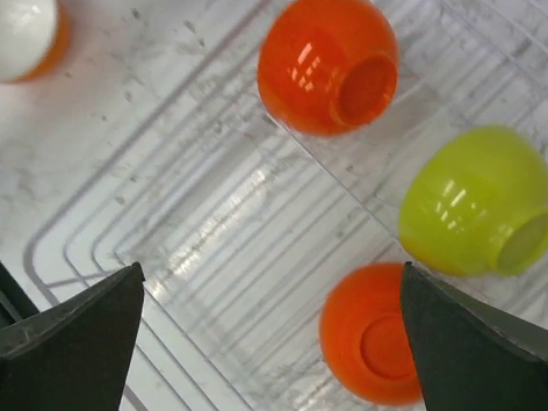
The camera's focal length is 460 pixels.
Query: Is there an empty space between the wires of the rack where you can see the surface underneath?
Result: Yes, the pale surface shows through the wires.
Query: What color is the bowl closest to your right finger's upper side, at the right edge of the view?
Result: Lime green
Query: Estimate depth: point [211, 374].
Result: 414 mm from the camera.
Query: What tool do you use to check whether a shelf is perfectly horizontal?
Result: A spirit level
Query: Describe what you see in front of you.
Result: A wire rack sits on a pale, mottled surface, holding two orange bowls and one lime-green bowl with their bases showing. Part of another item, white inside and orange outside, is at the top left. Two dark gripper fingers show at the lower edges.
